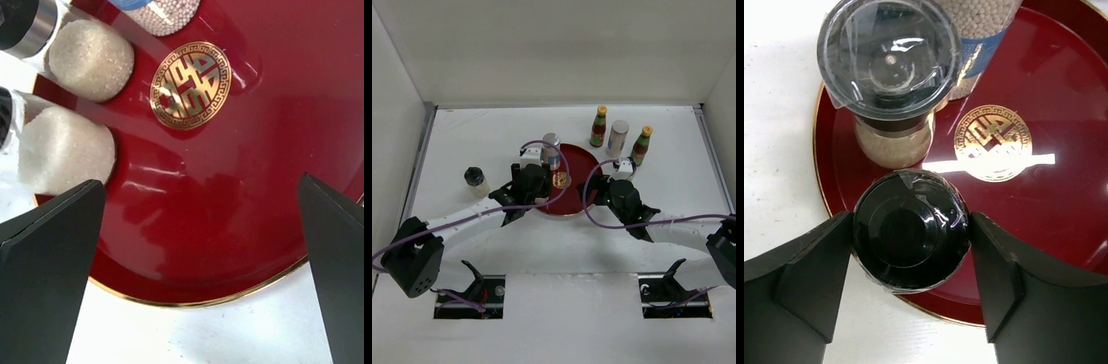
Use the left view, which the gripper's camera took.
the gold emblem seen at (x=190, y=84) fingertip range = 14.5cm
